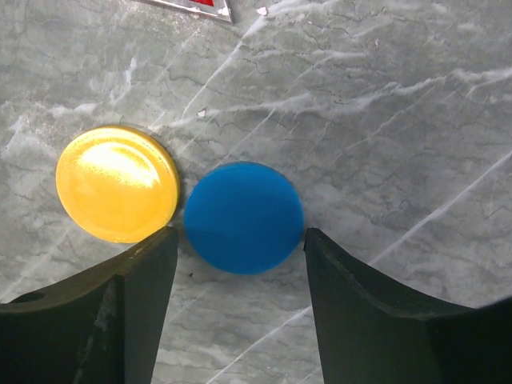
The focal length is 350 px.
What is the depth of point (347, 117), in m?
0.136
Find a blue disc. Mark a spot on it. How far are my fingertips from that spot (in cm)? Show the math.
Where the fingertips would meet: at (239, 234), depth ≈ 14.9 cm
Blue disc: at (243, 217), depth ≈ 14.4 cm
Ahead = object depth - fingertip depth = 14.4 - 14.9 = -0.5 cm
Right of the fingertips ≈ 0.2 cm
Down from the fingertips ≈ -0.8 cm
Straight-line distance = √(ahead² + right² + down²) = √((-0.5)² + 0.2² + (-0.8)²) = 1.0 cm
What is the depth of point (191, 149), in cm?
14.1
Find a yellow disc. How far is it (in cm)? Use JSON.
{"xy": [117, 182], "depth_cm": 14.0}
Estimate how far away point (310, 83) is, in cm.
13.2
